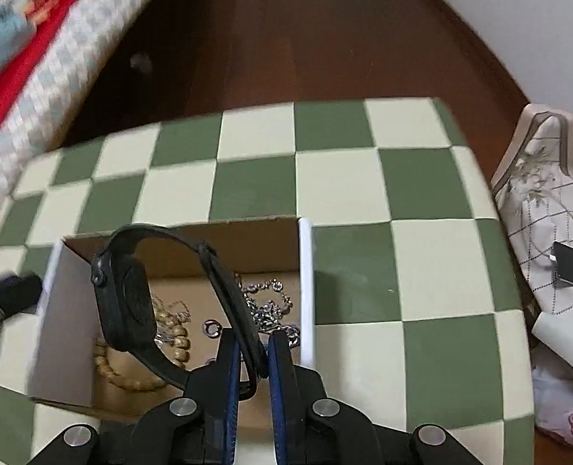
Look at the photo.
Is it more than 90 cm from the camera to the spot at [20, 166]?
[A] Yes [B] No
B
how far apart the spot at [149, 107] and the spot at [521, 174]
[A] 65.6 cm [B] 115.8 cm
B
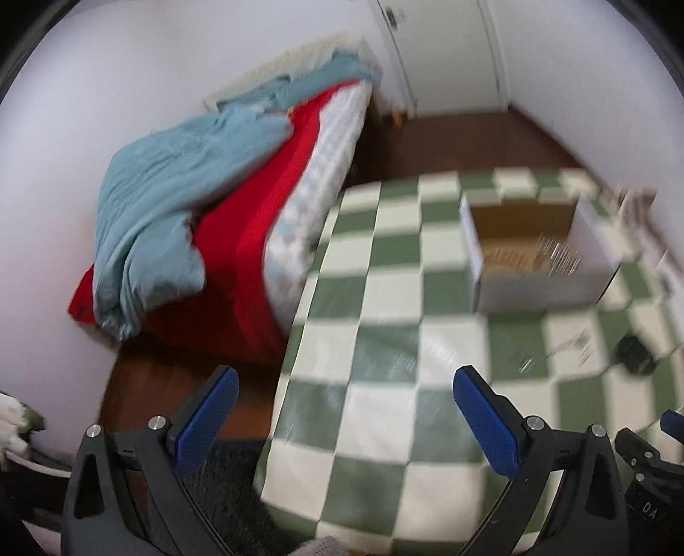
Is it more than 100 cm from the camera to the spot at [313, 270]?
[A] No [B] Yes
A
how far apart the spot at [294, 361] and the spot at [447, 203]
[A] 75.7 cm [B] 34.4 cm
B
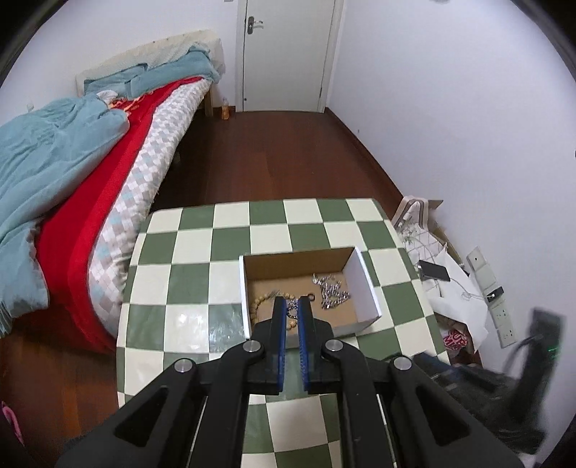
Is it more than 19 cm from the camera to the spot at [109, 277]?
[A] Yes [B] No
A
how far apart the spot at [455, 291] and the spot at [211, 275]
[A] 57.2 cm [B] 113.1 cm [C] 80.4 cm [D] 159.1 cm
C
